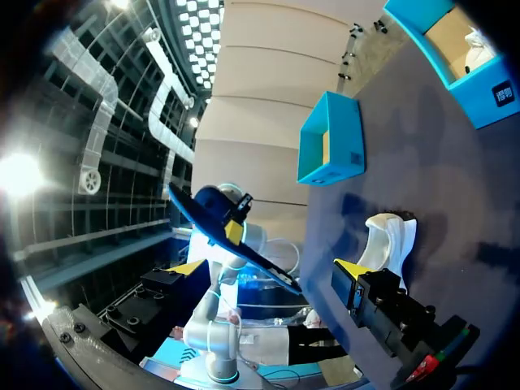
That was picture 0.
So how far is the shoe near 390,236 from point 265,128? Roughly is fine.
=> 2.0 meters.
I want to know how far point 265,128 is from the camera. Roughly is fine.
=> 2.0 meters.
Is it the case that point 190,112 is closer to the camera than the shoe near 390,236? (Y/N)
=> N.
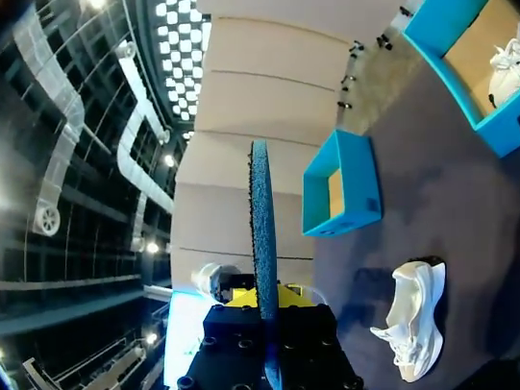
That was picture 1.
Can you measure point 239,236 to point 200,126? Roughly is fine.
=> 1.4 meters.
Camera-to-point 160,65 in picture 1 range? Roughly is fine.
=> 4.2 meters.
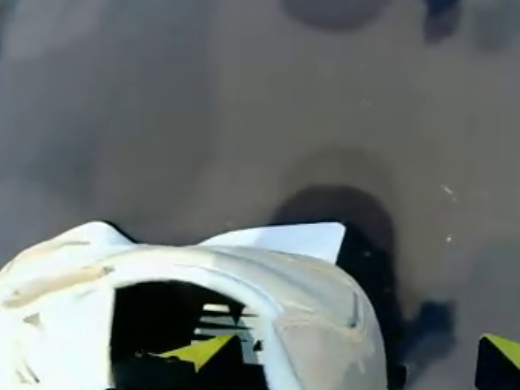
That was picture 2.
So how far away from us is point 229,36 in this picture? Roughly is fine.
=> 0.2 meters.
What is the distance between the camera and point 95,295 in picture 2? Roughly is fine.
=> 0.1 meters.
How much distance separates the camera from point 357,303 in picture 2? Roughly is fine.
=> 0.1 meters.
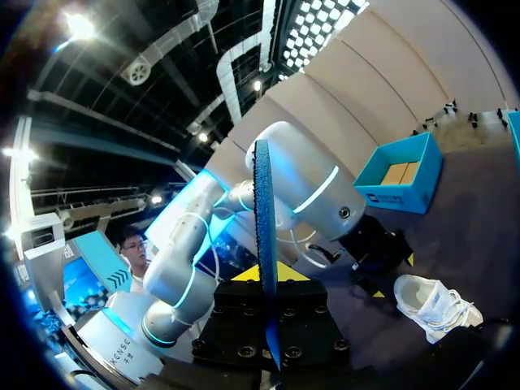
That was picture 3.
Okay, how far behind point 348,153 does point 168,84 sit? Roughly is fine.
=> 1.2 meters.
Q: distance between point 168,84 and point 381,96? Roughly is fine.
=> 4.7 meters.
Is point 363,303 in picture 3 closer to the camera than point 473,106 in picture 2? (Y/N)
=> N.
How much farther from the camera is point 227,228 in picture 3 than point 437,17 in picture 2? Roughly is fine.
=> 2.0 meters.
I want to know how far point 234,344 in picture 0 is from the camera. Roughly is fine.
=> 0.4 meters.
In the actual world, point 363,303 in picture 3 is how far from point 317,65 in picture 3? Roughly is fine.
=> 2.5 meters.
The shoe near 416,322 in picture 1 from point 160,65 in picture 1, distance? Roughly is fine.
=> 6.2 meters.
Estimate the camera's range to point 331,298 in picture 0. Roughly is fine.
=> 0.6 meters.
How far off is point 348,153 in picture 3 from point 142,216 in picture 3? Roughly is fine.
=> 6.9 meters.
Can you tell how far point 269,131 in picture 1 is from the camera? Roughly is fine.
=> 2.4 meters.
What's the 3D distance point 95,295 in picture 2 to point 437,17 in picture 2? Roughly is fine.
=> 0.2 meters.
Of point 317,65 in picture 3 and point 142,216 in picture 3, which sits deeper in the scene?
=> Point 142,216 in picture 3.
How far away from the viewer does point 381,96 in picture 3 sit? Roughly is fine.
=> 1.7 meters.
